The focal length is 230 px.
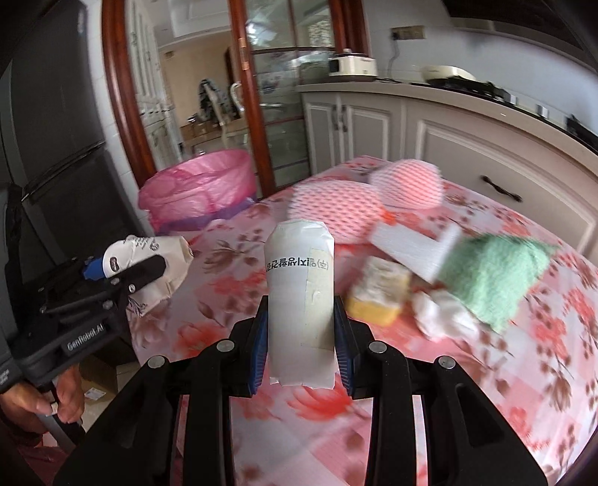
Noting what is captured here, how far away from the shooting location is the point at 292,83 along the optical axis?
1221 mm

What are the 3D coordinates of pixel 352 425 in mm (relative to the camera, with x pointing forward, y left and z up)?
(137, -40, -139)

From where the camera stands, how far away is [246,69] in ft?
3.293

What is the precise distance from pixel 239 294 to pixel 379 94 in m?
0.786

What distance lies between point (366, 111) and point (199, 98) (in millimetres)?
2289

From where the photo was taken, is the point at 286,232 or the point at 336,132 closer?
the point at 286,232

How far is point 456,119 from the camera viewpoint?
441 mm

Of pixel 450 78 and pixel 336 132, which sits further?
pixel 336 132

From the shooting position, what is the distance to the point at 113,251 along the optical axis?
0.149 meters

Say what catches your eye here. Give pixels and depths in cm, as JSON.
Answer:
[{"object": "white paper tube", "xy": [301, 295], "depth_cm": 10.8}]

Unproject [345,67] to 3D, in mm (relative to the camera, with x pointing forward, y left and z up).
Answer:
(954, -238, 971)

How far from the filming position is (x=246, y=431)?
0.459ft

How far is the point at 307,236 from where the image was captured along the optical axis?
122mm

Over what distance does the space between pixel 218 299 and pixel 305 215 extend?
0.479ft

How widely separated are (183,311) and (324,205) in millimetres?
213

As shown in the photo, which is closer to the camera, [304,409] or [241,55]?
[304,409]

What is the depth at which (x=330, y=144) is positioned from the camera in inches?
43.60

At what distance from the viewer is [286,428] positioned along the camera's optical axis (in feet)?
0.461
